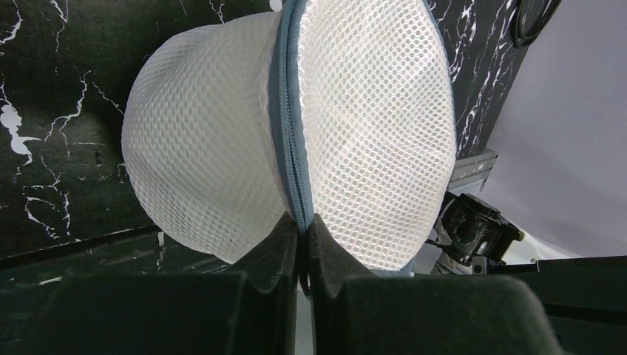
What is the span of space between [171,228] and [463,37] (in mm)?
421

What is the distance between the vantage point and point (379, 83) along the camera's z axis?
0.562ft

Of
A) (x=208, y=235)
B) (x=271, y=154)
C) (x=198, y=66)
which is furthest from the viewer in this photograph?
(x=208, y=235)

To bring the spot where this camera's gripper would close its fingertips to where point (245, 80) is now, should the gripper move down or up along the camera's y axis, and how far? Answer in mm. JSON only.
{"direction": "up", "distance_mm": 60}

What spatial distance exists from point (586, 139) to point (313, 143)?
2.081ft

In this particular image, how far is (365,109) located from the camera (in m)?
0.17

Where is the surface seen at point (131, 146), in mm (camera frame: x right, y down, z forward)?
(-91, -17, 164)

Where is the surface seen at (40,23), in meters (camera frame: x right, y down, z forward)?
(-0.138, -0.081, 0.163)

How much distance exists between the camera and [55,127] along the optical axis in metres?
0.19

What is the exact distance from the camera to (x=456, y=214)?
445 millimetres

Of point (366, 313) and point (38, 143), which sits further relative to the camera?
point (38, 143)

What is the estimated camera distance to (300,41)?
111 millimetres

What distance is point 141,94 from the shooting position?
0.546ft

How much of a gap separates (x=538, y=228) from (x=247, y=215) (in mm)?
705

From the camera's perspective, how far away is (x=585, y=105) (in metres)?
0.55

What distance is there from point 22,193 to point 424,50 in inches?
9.95

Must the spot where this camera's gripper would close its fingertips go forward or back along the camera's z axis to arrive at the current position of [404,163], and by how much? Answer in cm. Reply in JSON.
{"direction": "forward", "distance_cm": 3.8}

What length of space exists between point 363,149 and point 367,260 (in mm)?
60

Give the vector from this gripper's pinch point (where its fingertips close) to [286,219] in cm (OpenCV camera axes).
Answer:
(-0.6, -0.2, -1.9)

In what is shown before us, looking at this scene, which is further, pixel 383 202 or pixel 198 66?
pixel 383 202

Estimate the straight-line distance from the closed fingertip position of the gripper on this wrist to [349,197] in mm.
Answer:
32

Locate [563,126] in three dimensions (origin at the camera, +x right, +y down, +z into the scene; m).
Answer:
(0.466, -0.099, 0.575)

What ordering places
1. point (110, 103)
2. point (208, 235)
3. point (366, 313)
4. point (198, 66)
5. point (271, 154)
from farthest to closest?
1. point (110, 103)
2. point (208, 235)
3. point (198, 66)
4. point (271, 154)
5. point (366, 313)

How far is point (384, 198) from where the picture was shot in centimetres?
18.0

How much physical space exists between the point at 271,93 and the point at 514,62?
1.949 ft

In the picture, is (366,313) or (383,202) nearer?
(366,313)

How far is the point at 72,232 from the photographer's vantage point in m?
0.22
